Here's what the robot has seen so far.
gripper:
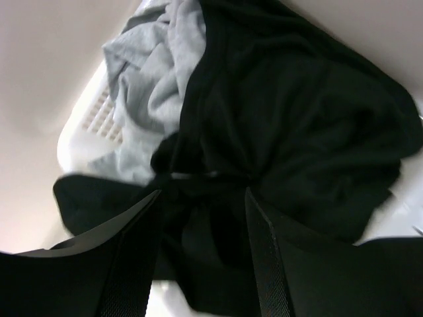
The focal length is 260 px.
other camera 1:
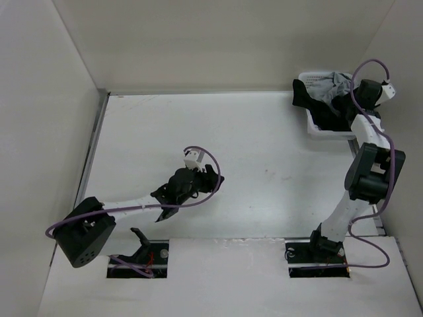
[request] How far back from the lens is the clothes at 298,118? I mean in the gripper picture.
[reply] 18.2 centimeters.
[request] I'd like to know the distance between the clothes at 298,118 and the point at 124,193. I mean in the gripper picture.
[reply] 22.2 centimeters.
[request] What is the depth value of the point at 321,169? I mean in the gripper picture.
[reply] 17.6 centimeters.
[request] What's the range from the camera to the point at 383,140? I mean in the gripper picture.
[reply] 17.2 centimeters.
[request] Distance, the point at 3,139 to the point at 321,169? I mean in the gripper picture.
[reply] 33.9 centimeters.
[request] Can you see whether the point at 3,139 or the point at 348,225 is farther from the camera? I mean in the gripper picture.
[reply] The point at 3,139.
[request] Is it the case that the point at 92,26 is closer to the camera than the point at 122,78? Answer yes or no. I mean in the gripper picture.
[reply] No.
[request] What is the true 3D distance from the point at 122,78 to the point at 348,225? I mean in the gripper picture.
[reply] 20.5 centimeters.
